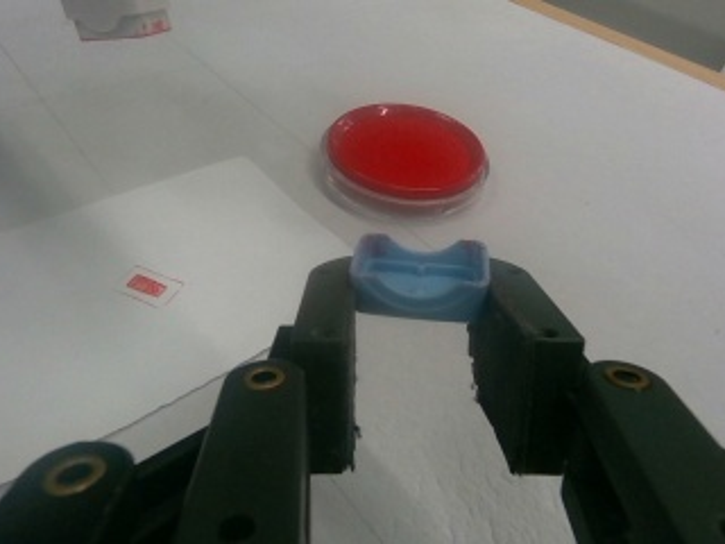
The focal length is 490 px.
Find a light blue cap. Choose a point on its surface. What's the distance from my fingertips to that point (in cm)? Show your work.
Where the fingertips would meet: at (409, 300), depth ≈ 11.2 cm
Light blue cap: at (418, 277), depth ≈ 8.3 cm
Ahead = object depth - fingertip depth = 8.3 - 11.2 = -2.9 cm
Right of the fingertips ≈ -0.1 cm
Down from the fingertips ≈ -0.5 cm
Distance = sqrt(ahead^2 + right^2 + down^2) = sqrt((-2.9)^2 + (-0.1)^2 + (-0.5)^2) = 2.9 cm
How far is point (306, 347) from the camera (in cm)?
6.4
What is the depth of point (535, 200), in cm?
23.7
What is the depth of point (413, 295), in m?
0.081
